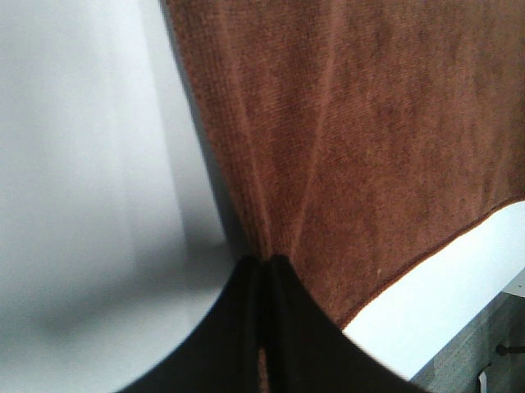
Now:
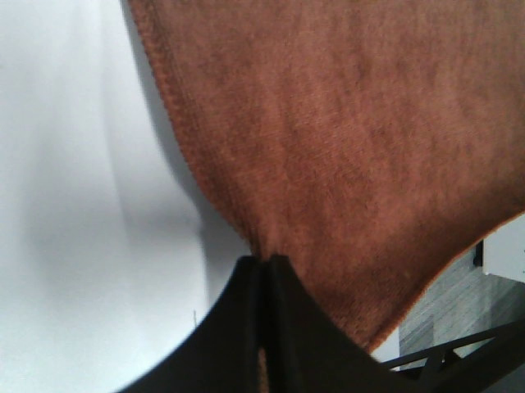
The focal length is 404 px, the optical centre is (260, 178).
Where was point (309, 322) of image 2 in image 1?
on the gripper
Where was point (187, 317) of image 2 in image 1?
out of view
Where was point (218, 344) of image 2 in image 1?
on the gripper
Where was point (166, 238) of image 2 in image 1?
out of view
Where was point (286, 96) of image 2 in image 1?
hidden
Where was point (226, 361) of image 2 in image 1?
on the gripper
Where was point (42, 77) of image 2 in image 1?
out of view
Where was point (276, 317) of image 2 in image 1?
on the gripper
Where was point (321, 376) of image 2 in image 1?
on the gripper
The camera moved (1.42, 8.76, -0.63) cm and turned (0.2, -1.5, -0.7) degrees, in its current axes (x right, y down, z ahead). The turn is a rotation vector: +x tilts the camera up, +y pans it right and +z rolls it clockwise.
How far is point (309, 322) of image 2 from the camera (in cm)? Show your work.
In image 1: it moves with the camera, so can't triangulate
Estimated depth ≈ 8.1 cm
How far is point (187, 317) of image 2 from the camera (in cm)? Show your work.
In image 1: out of view, so can't triangulate
Estimated depth ≈ 14.8 cm
